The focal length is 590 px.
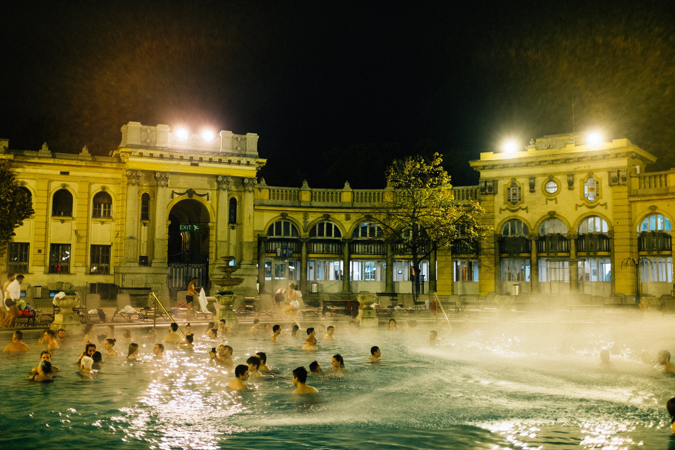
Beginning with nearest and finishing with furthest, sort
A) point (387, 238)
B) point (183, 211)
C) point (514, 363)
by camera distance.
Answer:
point (514, 363), point (387, 238), point (183, 211)

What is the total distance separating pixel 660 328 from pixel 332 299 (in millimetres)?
19509

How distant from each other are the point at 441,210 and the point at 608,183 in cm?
1139

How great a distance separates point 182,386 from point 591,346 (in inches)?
548

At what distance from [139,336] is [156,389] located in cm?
814

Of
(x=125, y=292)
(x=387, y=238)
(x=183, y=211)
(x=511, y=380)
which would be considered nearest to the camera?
(x=511, y=380)

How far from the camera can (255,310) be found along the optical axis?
28.2 m

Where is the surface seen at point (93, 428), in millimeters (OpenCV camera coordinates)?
(-3883, 3239, 9328)

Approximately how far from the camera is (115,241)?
122 feet

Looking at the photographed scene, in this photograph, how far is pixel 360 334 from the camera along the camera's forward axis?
2164cm

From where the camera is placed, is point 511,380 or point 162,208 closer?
point 511,380

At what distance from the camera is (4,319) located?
62.9 ft

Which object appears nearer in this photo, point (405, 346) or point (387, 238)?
point (405, 346)

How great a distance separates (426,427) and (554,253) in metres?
31.7

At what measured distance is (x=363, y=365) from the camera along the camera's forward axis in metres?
15.6

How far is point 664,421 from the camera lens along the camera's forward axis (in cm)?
1012

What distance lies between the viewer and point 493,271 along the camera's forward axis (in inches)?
1587

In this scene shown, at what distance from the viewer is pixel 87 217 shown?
3703cm

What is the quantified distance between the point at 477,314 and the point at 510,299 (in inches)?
180

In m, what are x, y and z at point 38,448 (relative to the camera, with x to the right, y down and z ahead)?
(-4.21, 3.14, 8.26)

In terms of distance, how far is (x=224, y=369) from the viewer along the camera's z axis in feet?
48.0

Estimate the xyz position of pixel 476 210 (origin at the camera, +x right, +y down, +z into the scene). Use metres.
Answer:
(8.77, -0.91, 36.91)

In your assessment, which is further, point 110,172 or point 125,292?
point 110,172
